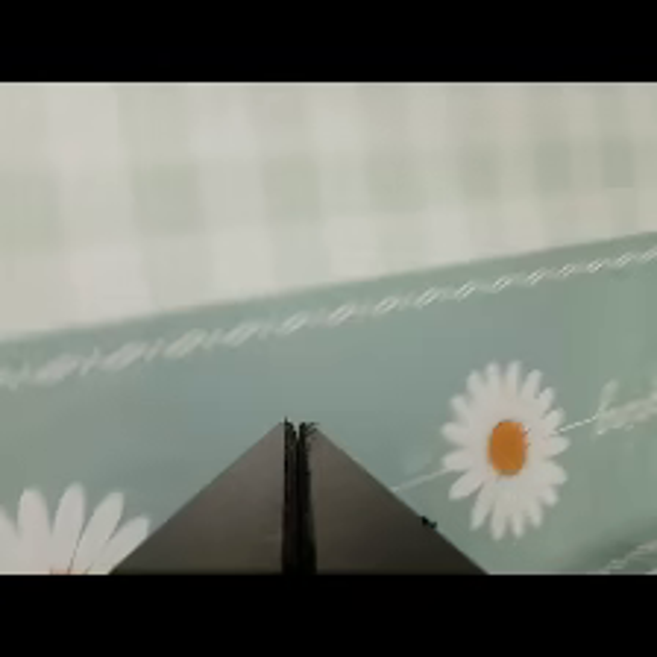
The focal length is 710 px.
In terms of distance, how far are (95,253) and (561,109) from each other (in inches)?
14.91

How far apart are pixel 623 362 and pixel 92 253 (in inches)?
16.25

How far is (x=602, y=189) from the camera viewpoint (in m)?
0.560

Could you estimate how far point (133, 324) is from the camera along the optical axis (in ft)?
1.223

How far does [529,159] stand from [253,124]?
22.4 cm

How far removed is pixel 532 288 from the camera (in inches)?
20.25

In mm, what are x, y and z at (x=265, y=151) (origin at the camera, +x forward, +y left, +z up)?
(416, 24, 112)

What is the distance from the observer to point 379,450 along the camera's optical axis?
1.448 feet

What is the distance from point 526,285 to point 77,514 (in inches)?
13.44

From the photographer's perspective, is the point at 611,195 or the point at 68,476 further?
the point at 611,195

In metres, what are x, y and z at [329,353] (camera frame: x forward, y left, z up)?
(0.429, -0.014, -0.008)

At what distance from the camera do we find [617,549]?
0.536 meters

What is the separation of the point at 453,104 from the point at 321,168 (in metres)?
0.123

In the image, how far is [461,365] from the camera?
477mm

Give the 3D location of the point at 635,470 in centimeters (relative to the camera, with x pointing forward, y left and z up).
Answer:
(55.2, -25.8, -10.3)

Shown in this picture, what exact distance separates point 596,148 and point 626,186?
4.3cm

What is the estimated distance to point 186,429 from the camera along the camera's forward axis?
0.383m

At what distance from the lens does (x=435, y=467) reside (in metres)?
0.461

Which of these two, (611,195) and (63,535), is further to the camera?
(611,195)

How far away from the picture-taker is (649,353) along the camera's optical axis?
1.874 ft
